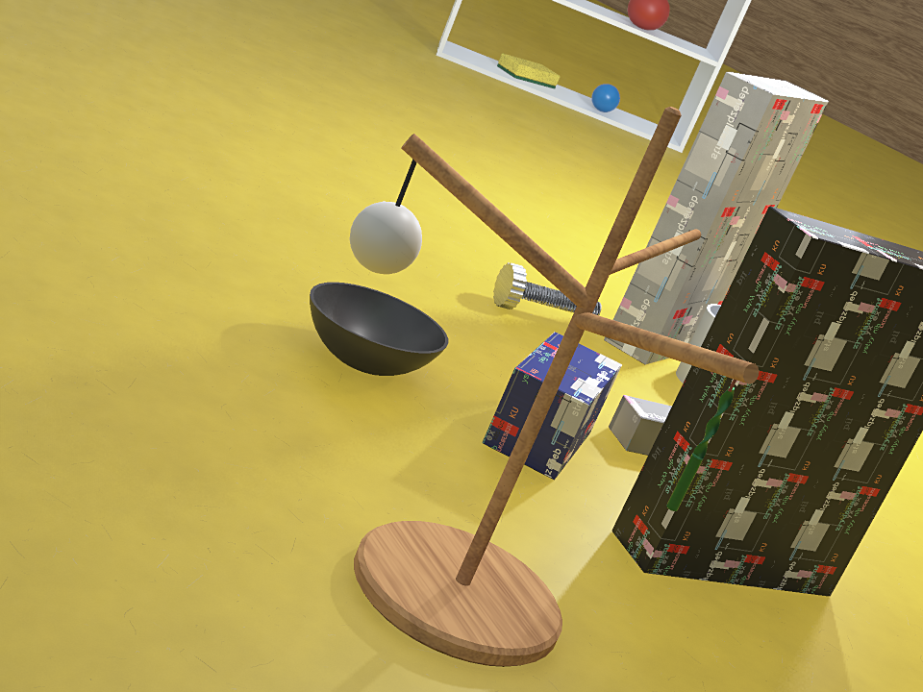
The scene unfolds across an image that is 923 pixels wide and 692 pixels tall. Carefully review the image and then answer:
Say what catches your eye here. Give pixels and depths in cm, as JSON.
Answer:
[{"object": "bowl", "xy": [375, 325], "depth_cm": 125.7}]

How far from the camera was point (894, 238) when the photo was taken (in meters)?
2.86

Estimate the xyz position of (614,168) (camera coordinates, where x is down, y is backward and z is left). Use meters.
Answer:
(-0.305, -2.414, -0.263)

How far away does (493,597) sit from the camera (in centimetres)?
90.3

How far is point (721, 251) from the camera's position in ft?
4.96

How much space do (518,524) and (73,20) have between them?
46.87 inches

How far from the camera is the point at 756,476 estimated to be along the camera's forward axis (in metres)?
1.04

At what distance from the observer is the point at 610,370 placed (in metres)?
1.21

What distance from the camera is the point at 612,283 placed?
174.7 cm

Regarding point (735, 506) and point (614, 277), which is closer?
point (735, 506)

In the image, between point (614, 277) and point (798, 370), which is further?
point (614, 277)

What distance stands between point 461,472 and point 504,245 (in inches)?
26.24

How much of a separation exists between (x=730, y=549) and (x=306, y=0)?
1965 millimetres

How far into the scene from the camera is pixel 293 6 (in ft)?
8.73

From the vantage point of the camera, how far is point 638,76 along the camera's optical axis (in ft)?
11.98

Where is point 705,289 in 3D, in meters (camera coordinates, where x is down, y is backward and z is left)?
(-0.061, -1.533, -0.266)

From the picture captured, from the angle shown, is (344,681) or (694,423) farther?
(694,423)

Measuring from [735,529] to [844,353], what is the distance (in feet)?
0.52
